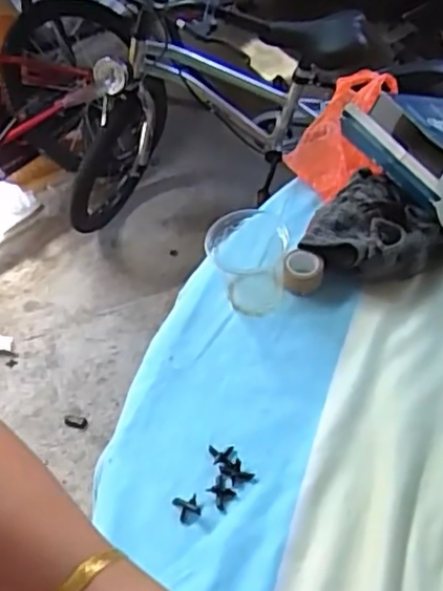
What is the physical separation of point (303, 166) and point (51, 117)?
4.619 ft

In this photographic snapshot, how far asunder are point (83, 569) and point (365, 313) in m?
0.395

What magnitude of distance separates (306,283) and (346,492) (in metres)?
0.202

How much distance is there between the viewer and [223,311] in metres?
0.640

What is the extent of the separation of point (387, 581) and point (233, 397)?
18.8 cm

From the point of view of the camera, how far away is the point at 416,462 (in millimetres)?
526

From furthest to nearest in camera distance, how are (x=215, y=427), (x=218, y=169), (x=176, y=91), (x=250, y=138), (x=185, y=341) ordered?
(x=176, y=91)
(x=218, y=169)
(x=250, y=138)
(x=185, y=341)
(x=215, y=427)

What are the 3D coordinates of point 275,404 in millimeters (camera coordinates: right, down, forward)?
(45, 90, 569)

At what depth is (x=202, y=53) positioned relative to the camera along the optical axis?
155.0 centimetres

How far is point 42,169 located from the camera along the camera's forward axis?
6.848 feet

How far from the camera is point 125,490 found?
1.767 feet

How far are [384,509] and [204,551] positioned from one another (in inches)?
5.36

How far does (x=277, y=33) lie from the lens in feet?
4.905

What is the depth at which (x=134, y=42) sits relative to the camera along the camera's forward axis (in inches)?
61.43

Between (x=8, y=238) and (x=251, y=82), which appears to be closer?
(x=251, y=82)

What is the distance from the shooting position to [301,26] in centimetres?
148.1

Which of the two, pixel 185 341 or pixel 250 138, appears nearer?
pixel 185 341

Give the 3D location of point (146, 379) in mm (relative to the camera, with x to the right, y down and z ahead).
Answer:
(-65, 73, 606)

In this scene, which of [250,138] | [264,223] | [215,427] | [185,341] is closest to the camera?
[215,427]

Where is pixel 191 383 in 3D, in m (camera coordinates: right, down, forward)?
(-0.025, 0.076, 0.596)

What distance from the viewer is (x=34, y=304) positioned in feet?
5.990

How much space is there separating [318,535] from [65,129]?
184.7cm

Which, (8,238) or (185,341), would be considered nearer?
(185,341)
